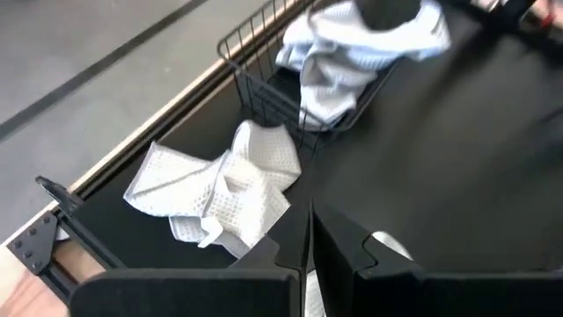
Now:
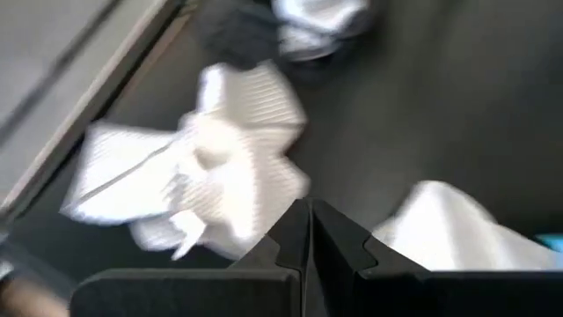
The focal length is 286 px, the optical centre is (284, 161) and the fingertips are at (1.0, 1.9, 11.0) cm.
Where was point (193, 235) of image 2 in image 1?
[213, 235]
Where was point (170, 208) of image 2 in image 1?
[200, 213]
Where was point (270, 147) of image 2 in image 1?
[275, 186]
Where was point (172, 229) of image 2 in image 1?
[198, 228]
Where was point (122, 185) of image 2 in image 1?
[168, 190]
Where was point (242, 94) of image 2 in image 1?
[261, 145]
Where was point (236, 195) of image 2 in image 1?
[249, 213]
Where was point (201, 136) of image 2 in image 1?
[230, 168]
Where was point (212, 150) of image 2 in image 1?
[236, 179]
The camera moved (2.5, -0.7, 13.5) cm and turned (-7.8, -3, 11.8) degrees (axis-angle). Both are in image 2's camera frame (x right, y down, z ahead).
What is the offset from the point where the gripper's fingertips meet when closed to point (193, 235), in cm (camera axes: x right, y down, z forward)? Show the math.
Match in image 1: (213, 235)
Lens distortion: small
Corrected for the turn = (213, 235) rotated by (7.8, 3, -11.8) degrees = (242, 205)
Disparity in x = 242 − 193 = 49 px
Pixels from centre = 242 − 284 = -42 px
Depth = (focal length × move right − pixels from centre × move ahead) / disparity = (286 × 2.5 − (-42) × 13.5) / 49 = (715 − (-567)) / 49 = 1282 / 49 = 26.2 cm
Right of the camera = (x − centre x) × depth / focal length = (193 − 284) × 26.2 / 286 = -8.3 cm
Down from the camera = (y − centre y) × depth / focal length = (235 − 161) × 26.2 / 286 = 6.8 cm
Offset = (right, down, depth) − fingertips = (-8.3, 6.8, 26.2) − (1.0, 1.9, 11.0) = (-9.3, 4.9, 15.2) cm
Is that point where the fingertips would close? no
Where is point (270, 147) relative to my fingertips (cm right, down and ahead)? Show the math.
Match in image 1: (275, 186)
Lens distortion: small
Corrected for the turn = (275, 186) rotated by (7.8, 3, -11.8) degrees = (291, 147)
Disparity in x = 291 − 270 = 21 px
Pixels from centre = 291 − 284 = 7 px
Depth = (focal length × move right − pixels from centre × move ahead) / disparity = (286 × 2.5 − 7 × 13.5) / 21 = (715 − 94.5) / 21 = 620.5 / 21 = 29.5 cm
Right of the camera = (x − centre x) × depth / focal length = (270 − 284) × 29.5 / 286 = -1.4 cm
Down from the camera = (y − centre y) × depth / focal length = (147 − 161) × 29.5 / 286 = -1.4 cm
Offset = (right, down, depth) − fingertips = (-1.4, -1.4, 29.5) − (1.0, 1.9, 11.0) = (-2.4, -3.3, 18.5) cm
Is that point where the fingertips would close? no
